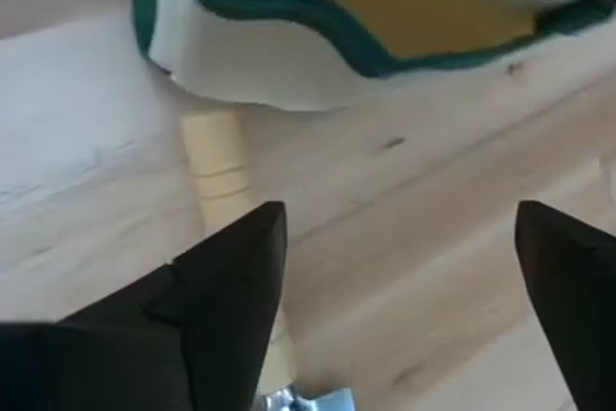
I need to move sideways to line up with the trowel handle seen at (212, 128), and the move is 6.2 centimeters left.
To be level with the trowel handle seen at (212, 128), the gripper must still advance 6.8 centimeters.
The TCP, moving up or down in the tool frame to center on the trowel handle seen at (212, 128), needs to go 0.1 centimeters up.
